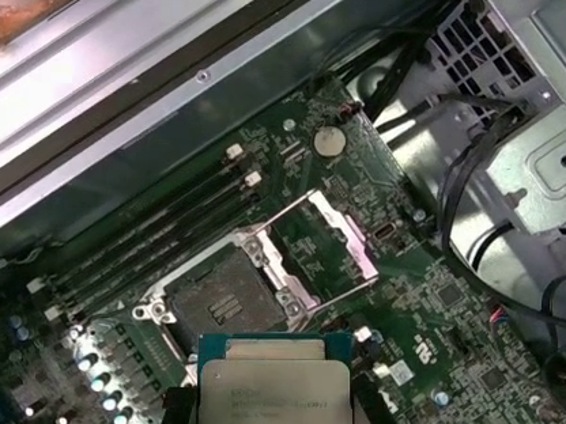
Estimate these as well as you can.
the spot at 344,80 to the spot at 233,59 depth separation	167 millimetres
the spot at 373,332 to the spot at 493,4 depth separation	64 millimetres
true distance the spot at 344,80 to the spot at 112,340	226 millimetres
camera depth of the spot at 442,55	352 millimetres
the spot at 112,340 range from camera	329 millimetres
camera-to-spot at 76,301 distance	333 millimetres
